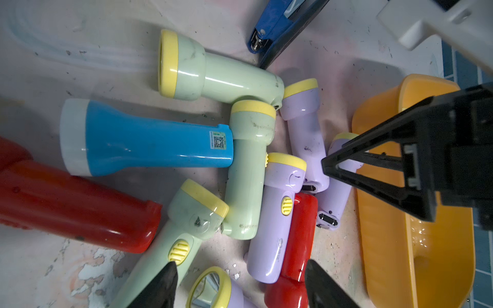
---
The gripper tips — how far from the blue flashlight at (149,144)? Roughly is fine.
Straight-line range from the fingertips to the blue flashlight at (149,144): 10 cm.

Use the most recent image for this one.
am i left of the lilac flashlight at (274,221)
yes

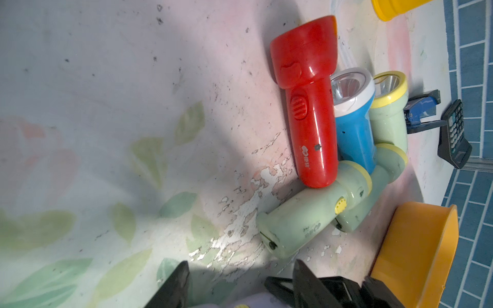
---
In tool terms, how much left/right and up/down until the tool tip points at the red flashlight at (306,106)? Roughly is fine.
The in-plane displacement between the gripper axis and the red flashlight at (306,106) amounts to 5 cm right and 7 cm up.

